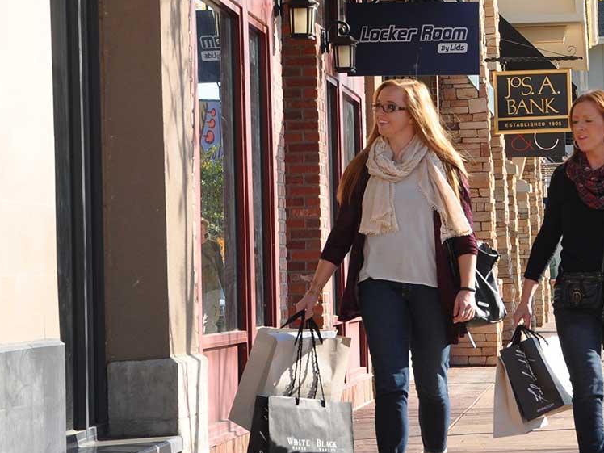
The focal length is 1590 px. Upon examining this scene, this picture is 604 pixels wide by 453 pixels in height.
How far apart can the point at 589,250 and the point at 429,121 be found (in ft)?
2.70

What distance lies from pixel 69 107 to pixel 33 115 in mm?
1462

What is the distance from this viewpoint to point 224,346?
8632mm

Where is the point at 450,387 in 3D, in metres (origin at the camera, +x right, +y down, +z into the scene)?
(1.33, 1.44, 14.13)

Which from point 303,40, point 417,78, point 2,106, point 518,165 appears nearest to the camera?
point 2,106

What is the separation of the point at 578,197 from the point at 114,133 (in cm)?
222

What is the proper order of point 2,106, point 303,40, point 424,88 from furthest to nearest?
point 303,40
point 424,88
point 2,106

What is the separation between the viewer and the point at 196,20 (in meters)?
8.31

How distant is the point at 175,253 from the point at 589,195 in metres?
2.08

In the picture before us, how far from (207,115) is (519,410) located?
9.86 ft

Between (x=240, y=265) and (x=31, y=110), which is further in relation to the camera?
(x=240, y=265)

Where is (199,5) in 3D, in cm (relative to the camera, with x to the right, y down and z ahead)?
(-54, -116, 840)

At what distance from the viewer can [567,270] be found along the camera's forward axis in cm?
610

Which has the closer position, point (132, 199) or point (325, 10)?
point (132, 199)

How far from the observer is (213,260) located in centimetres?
856

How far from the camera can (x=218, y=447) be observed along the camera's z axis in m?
8.01

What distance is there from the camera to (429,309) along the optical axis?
610 centimetres

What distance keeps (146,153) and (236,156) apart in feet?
6.32

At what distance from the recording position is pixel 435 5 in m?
11.8

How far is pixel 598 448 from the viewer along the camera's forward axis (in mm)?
6014

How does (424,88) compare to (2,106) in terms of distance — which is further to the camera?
(424,88)

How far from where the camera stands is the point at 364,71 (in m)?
11.8

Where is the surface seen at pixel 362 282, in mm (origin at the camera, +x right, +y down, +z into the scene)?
(235, 218, 6203)
